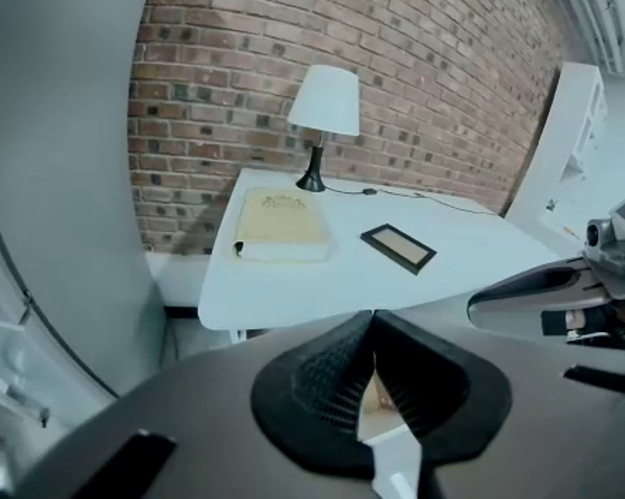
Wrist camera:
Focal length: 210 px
Q1. Would you say the spot at pixel (318,284) lies more than 7 in from where the camera is?
[A] No
[B] Yes
A1. B

Q2. Along the viewing direction, how far away is the spot at pixel (389,235)?
[A] 41 in
[B] 9 in
[C] 19 in
A2. C

Q3. Report the depth value at the spot at pixel (316,204).
[A] 19 in
[B] 9 in
A3. A

Q4. Less than 10 in between the lens and the spot at pixel (236,133)?
[A] No
[B] Yes
A4. A

Q5. What's the front-to-back distance from the spot at pixel (287,53) to the spot at pixel (245,153), relative to the camera?
[A] 7 in
[B] 33 in
[C] 72 in
[D] 16 in
A5. A

Q6. What is the depth value of the spot at pixel (481,183)?
[A] 40 in
[B] 18 in
[C] 27 in
A6. A

